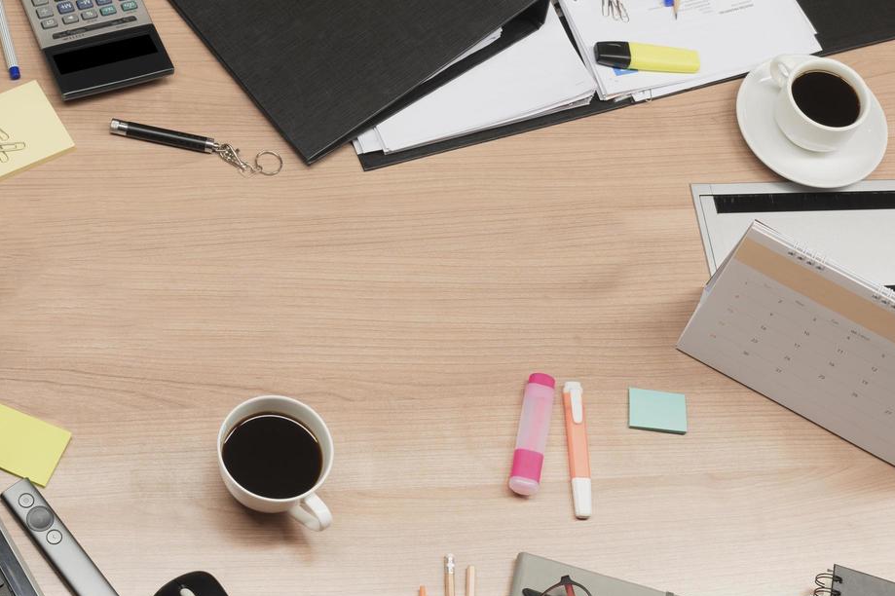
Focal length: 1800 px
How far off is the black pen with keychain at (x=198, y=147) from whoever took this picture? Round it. 1.6 meters
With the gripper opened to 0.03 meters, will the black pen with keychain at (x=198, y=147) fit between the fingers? yes
